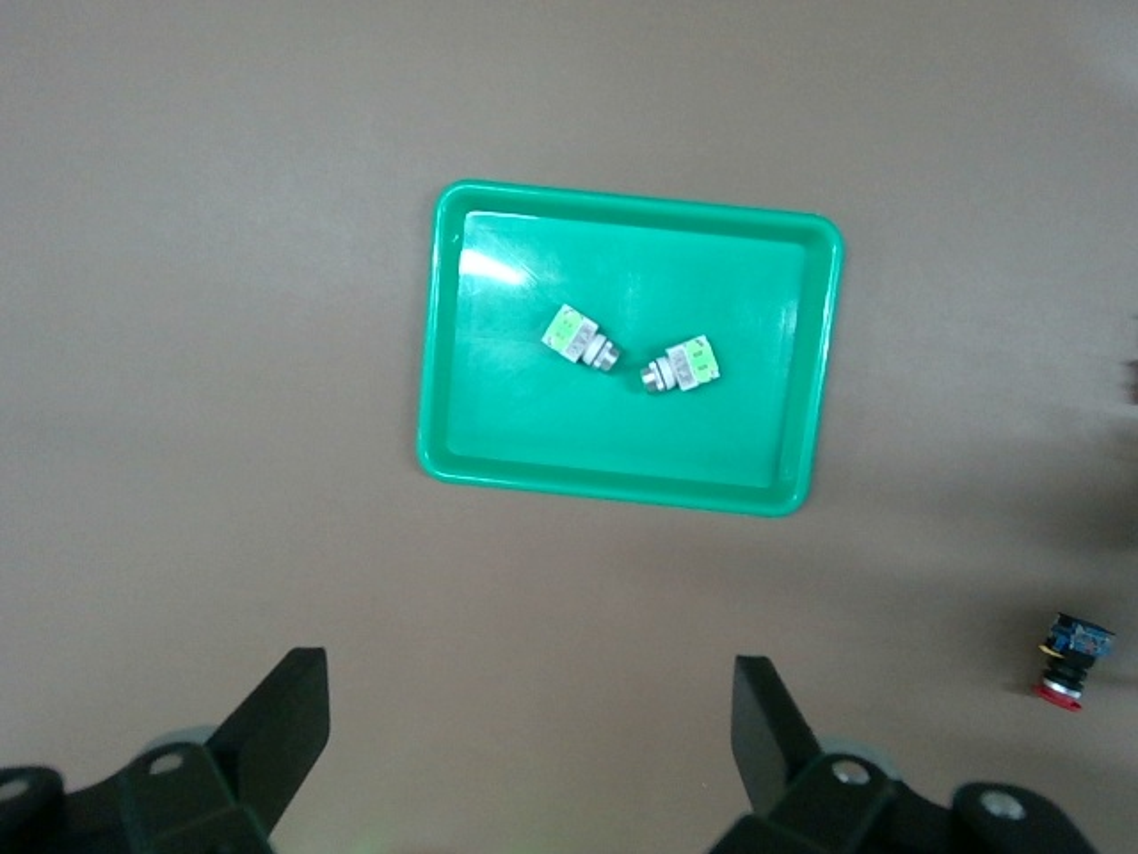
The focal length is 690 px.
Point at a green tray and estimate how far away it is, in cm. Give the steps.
Position in the image: (516, 417)
Opposite edges: (428, 329), (824, 368)
Size in the image = sqrt((824 - 428)^2 + (368 - 329)^2) = 398 px
Physical size: about 33.5 cm
Depth = focal length * physical size / size in the image = 690 * 33.5 / 398 = 58.1 cm
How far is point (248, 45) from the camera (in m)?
0.572
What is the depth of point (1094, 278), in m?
0.583
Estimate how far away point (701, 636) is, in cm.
63.5
